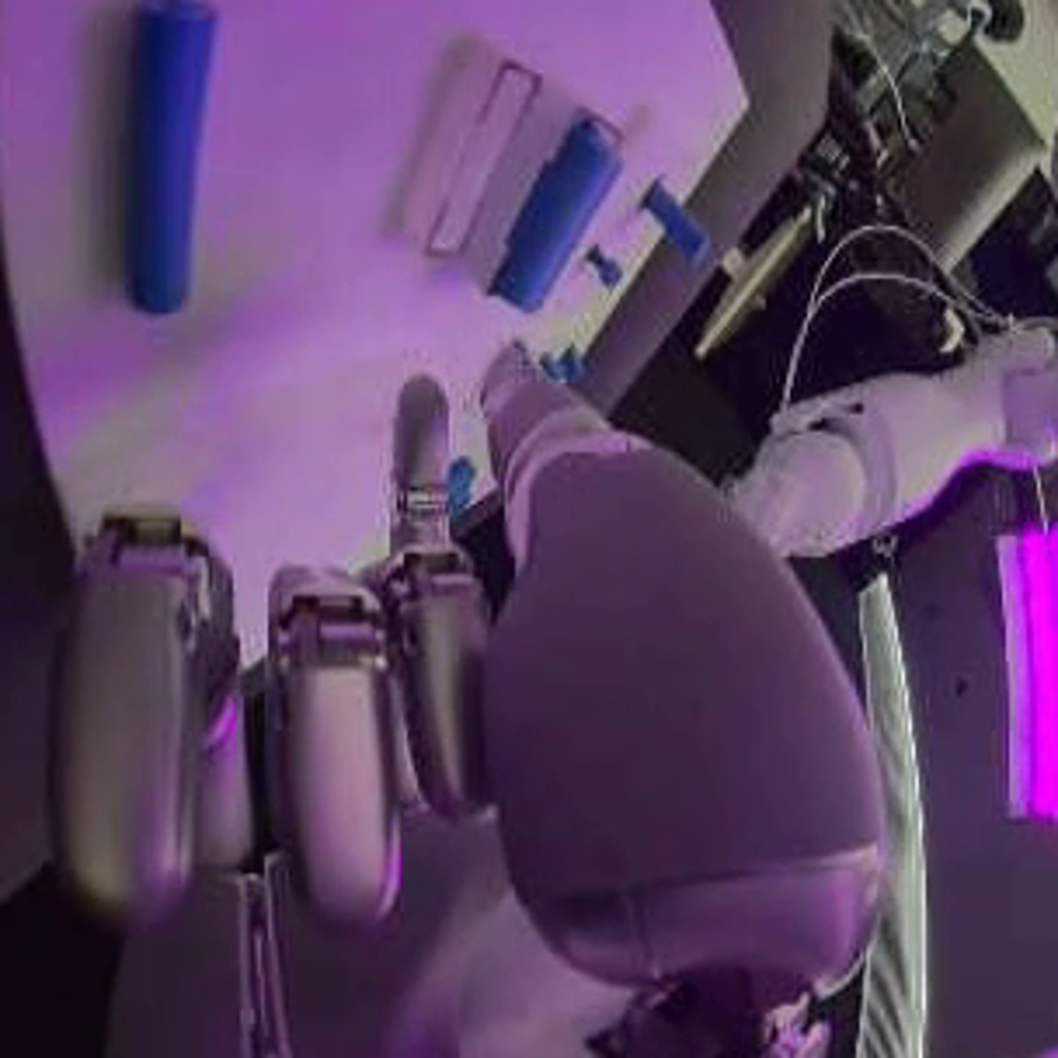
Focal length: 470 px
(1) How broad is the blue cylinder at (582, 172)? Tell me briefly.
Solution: roughly 2.2 centimeters
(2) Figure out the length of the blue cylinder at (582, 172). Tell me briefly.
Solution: I'd guess 6.2 centimeters.
